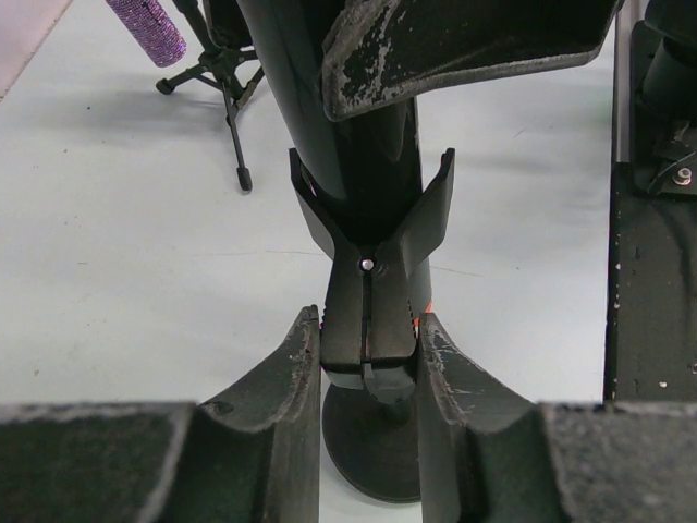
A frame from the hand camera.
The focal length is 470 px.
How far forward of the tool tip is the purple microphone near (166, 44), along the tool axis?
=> 14.4 in
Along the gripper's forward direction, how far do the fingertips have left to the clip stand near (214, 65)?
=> 13.6 in
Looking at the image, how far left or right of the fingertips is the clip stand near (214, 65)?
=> left by 6.2 in
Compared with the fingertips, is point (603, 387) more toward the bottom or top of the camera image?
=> bottom
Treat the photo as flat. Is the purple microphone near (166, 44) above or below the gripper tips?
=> above
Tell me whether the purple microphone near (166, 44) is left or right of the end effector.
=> left
